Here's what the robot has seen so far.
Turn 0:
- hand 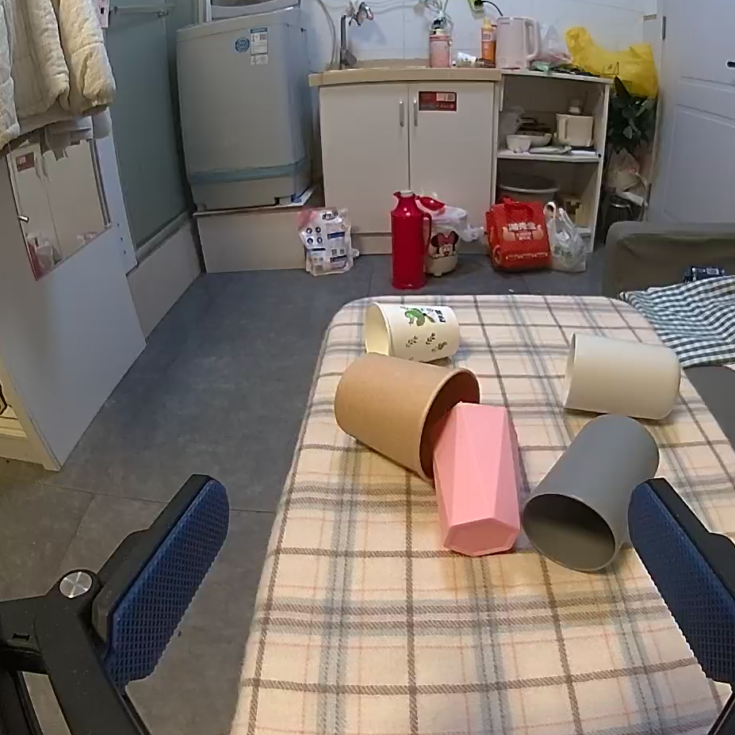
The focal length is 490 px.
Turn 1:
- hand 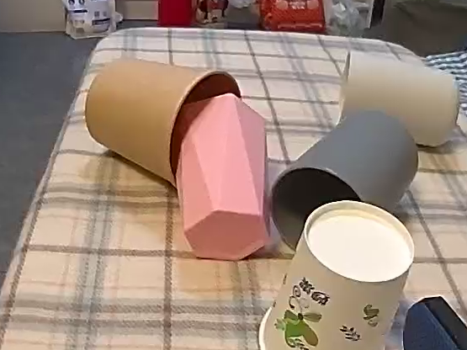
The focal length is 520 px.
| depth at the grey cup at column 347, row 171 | 29 centimetres |
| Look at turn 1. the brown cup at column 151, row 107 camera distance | 34 centimetres |
